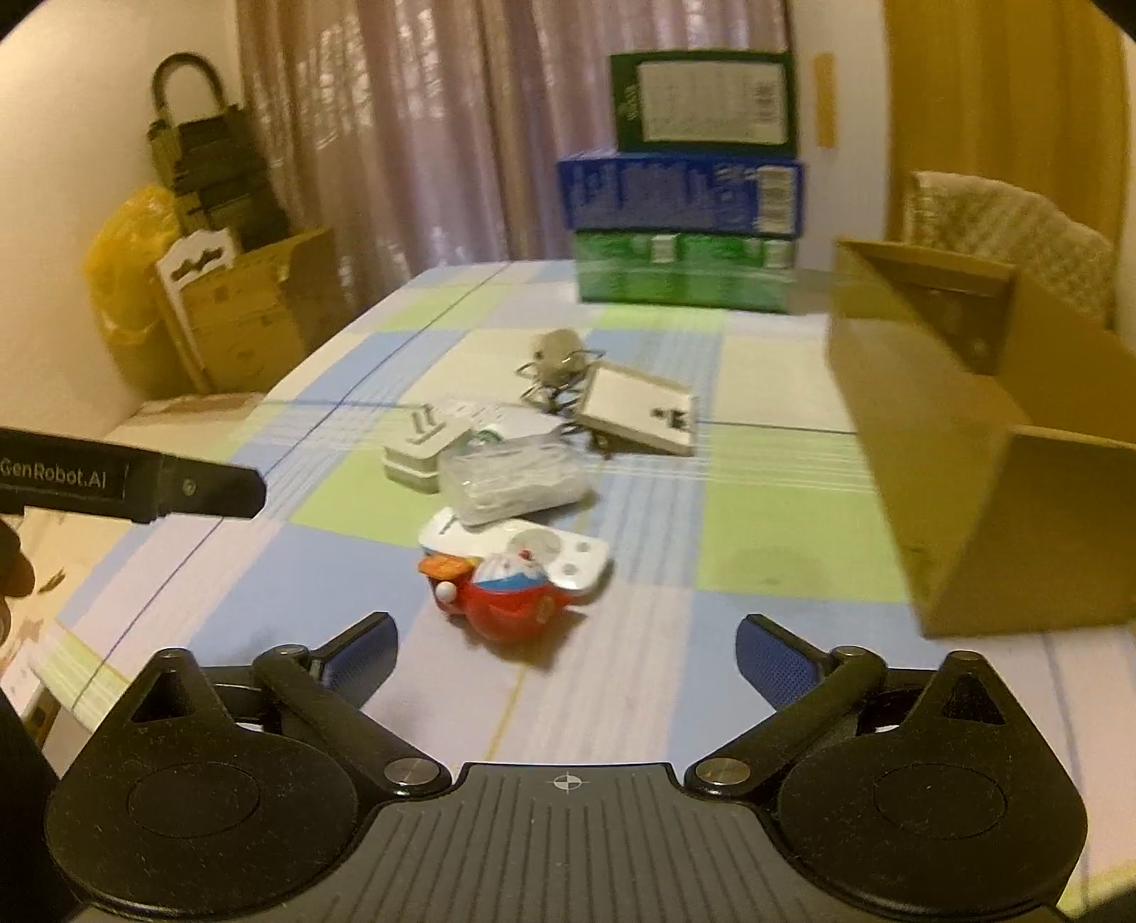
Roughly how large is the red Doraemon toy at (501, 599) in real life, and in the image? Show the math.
Actual span: about 5.4 cm
Edge pixels: (463, 557), (536, 636)
Apparent span = sqrt((536 - 463)^2 + (636 - 557)^2) = 108 px
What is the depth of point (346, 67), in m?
1.23
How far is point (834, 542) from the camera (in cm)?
29.2
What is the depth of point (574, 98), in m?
1.23
